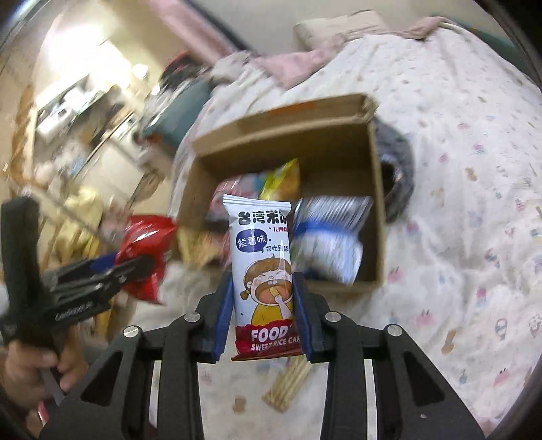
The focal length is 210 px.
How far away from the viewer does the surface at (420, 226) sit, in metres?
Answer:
Around 0.223 m
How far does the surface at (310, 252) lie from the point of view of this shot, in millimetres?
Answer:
Around 208 mm
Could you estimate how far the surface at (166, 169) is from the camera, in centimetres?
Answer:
Around 94.8 cm
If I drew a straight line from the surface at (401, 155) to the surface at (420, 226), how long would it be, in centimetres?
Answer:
Around 10.5 cm
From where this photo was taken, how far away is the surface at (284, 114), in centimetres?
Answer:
Around 39.2 cm
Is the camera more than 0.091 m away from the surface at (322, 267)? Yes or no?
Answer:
Yes
